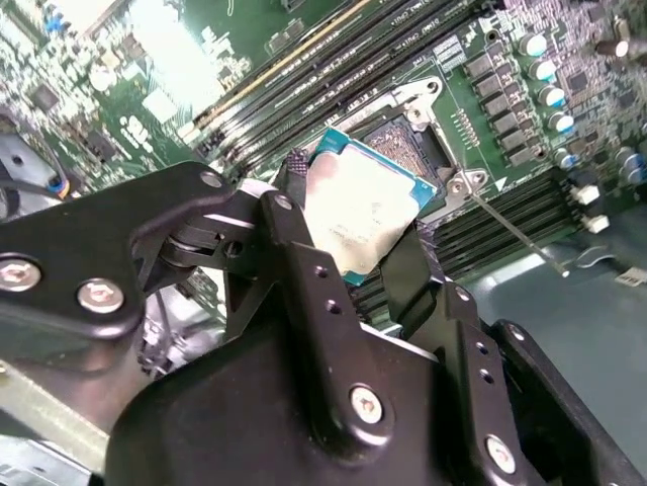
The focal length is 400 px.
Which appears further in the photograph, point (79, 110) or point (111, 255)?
point (79, 110)

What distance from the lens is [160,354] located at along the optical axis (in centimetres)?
30.0

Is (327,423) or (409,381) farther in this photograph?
(409,381)

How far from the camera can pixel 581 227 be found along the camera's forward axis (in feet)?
0.69

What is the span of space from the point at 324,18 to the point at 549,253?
179mm

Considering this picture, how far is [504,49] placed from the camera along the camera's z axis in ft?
0.59

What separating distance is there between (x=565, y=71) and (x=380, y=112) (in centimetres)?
8.7

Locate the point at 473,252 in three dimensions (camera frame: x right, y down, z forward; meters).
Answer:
(0.089, 0.007, 0.236)

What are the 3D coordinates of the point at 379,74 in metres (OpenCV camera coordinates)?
(0.027, -0.077, 0.185)

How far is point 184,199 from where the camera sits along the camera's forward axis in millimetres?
91

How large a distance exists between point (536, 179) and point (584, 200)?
25 millimetres

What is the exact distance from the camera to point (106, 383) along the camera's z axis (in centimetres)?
6.0

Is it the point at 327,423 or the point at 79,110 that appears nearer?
the point at 327,423

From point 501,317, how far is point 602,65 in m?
0.13

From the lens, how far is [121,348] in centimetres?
6.0

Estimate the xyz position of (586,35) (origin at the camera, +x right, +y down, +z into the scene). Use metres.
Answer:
(0.118, -0.091, 0.176)

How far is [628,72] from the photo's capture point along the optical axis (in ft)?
0.60

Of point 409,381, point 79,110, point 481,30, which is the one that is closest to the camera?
point 409,381

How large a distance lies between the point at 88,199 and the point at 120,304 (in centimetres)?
2.7

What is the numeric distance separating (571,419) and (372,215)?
0.09m

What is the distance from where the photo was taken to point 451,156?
20.4 centimetres

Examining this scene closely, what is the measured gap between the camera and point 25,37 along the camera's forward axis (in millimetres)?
183

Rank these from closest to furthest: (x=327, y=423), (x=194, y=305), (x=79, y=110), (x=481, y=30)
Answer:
(x=327, y=423) < (x=481, y=30) < (x=79, y=110) < (x=194, y=305)
